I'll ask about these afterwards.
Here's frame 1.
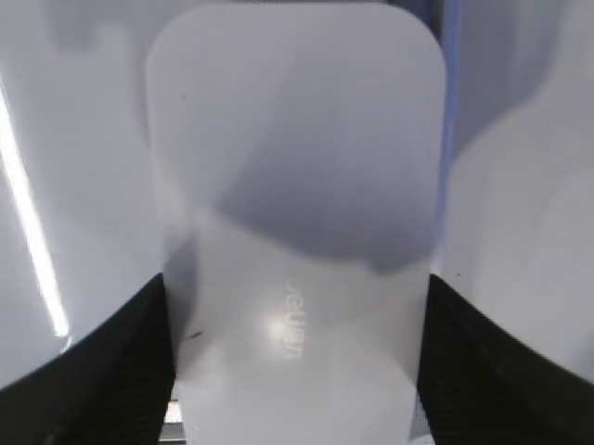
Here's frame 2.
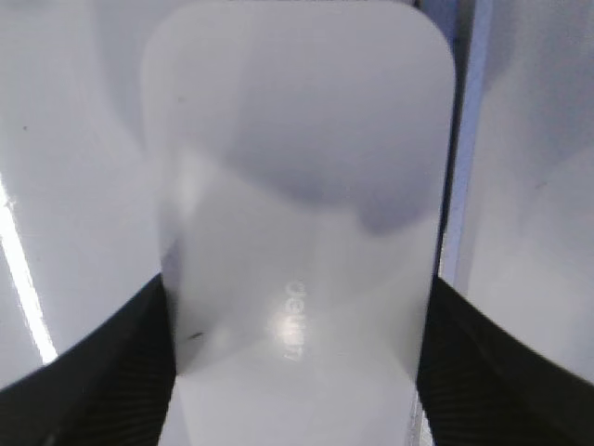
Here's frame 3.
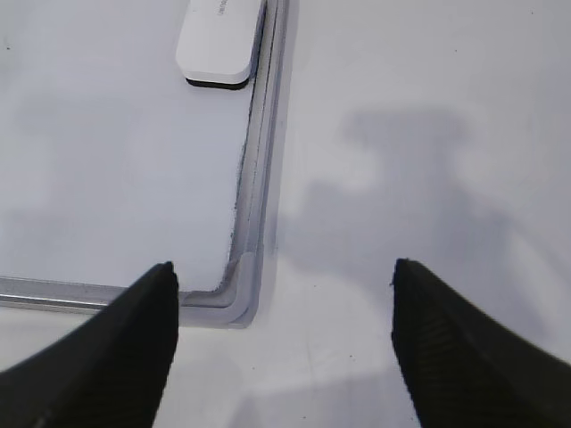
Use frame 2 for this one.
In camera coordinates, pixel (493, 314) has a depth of 16.6 cm.
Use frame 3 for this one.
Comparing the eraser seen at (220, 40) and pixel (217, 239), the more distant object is the eraser seen at (220, 40).
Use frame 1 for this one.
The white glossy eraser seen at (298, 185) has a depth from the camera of 9.4 cm.
